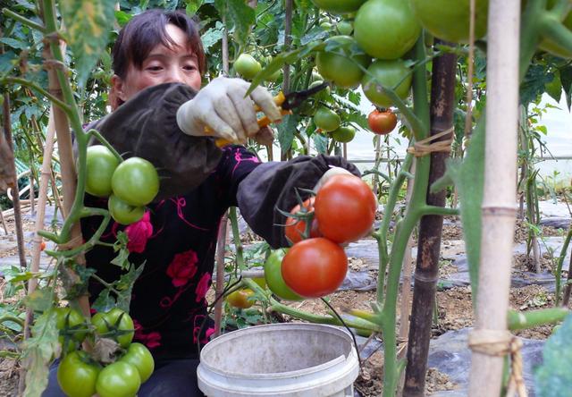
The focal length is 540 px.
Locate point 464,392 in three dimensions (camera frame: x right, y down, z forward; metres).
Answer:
(0.47, 0.51, 1.44)

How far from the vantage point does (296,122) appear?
1.18 meters

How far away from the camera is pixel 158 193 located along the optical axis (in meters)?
0.76

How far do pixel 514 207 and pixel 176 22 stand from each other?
1.05 metres

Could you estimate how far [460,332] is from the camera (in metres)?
1.79

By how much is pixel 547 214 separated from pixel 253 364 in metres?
4.09

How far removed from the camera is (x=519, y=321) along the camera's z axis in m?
0.29

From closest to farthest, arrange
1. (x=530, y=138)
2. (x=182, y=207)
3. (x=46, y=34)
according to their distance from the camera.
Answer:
(x=46, y=34) → (x=182, y=207) → (x=530, y=138)

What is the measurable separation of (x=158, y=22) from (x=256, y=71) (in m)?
0.30

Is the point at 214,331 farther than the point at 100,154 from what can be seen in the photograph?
Yes

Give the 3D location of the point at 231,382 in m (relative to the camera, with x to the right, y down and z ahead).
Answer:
(-0.09, 0.29, 0.87)

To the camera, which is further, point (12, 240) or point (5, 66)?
point (12, 240)

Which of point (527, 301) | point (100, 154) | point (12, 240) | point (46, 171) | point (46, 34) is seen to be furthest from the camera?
point (12, 240)

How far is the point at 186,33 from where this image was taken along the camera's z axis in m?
1.15

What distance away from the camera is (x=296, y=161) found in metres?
0.90

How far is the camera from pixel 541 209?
15.4 ft

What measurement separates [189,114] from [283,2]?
78cm

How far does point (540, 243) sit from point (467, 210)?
10.6 ft

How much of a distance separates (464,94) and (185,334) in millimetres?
1247

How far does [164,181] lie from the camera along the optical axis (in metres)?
0.74

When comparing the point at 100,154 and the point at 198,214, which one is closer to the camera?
the point at 100,154

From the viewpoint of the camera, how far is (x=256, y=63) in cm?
135

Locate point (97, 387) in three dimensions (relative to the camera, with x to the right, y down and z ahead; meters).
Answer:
(-0.23, 0.24, 0.68)
